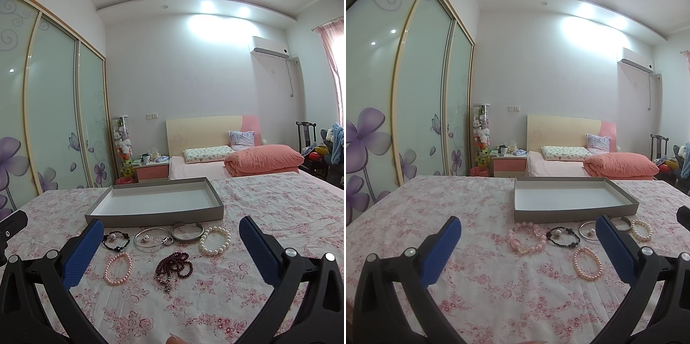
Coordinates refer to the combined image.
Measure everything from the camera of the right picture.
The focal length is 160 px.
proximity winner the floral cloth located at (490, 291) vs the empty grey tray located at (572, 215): floral cloth
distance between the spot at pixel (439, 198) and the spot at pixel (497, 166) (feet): 6
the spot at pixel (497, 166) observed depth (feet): 7
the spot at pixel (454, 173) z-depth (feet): 6
